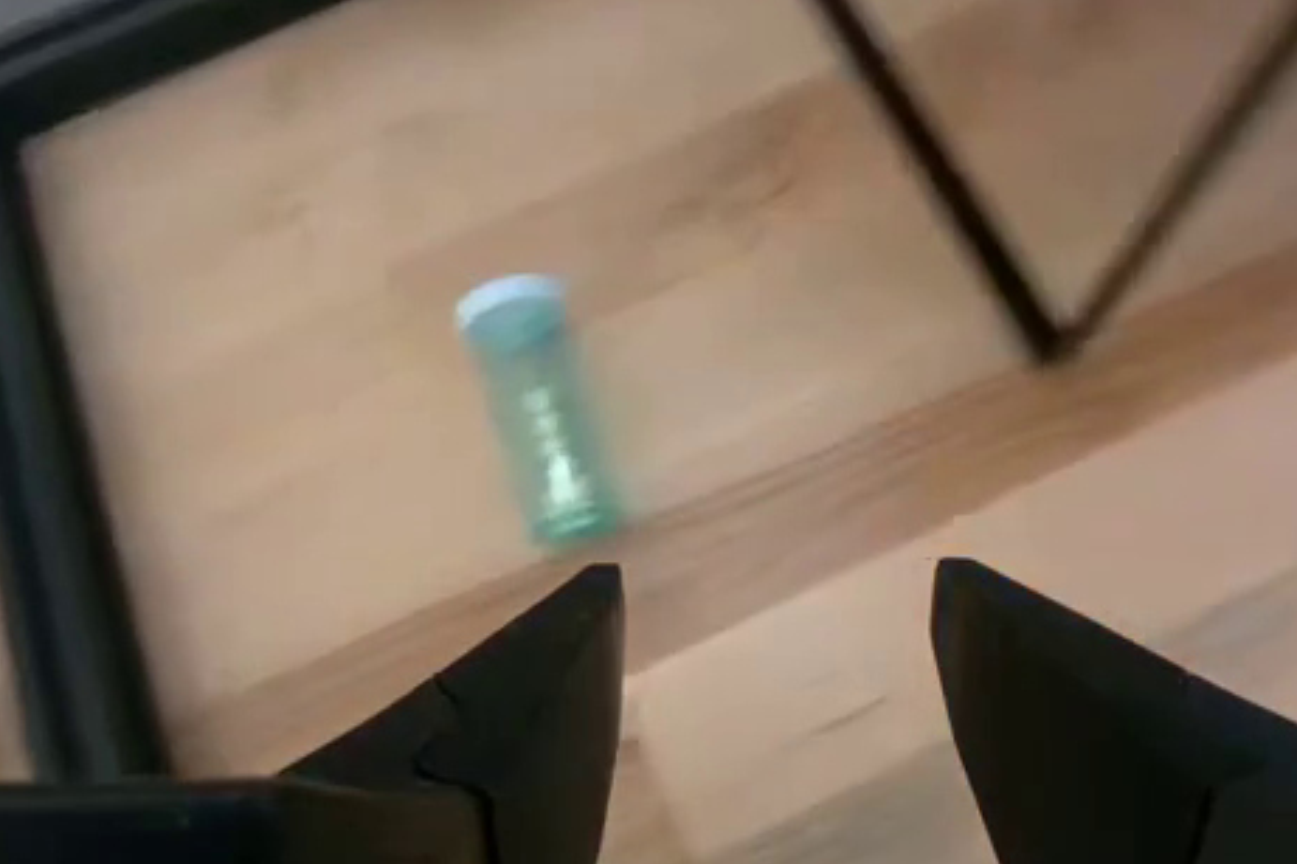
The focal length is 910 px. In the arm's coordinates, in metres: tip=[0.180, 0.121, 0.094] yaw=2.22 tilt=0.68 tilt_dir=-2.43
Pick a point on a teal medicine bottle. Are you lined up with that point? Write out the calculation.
Teal medicine bottle: pixel (510, 310)
Spot straight below the gripper: (761, 678)
Gap right in the image ~ -0.064 m
Gap up in the image ~ 0.095 m
Image right, in the arm's axes = (cos(yaw), sin(yaw)) = (cos(2.22), sin(2.22)) = (-0.605, 0.797)
Image up, in the arm's axes = (-sin(yaw), cos(yaw)) = (-0.797, -0.605)
Move = gap right * image right + gap up * image up = -0.064 * (-0.605, 0.797) + 0.095 * (-0.797, -0.605) = (-0.037, -0.108) m
New position = tip + move = (0.180, 0.121) + (-0.037, -0.108) = (0.143, 0.013) m
Distance to move = sqrt((-0.037)**2 + (-0.108)**2) = 0.114 m
Lined up (within 0.02 m)? 0.114 >= 0.02, so no
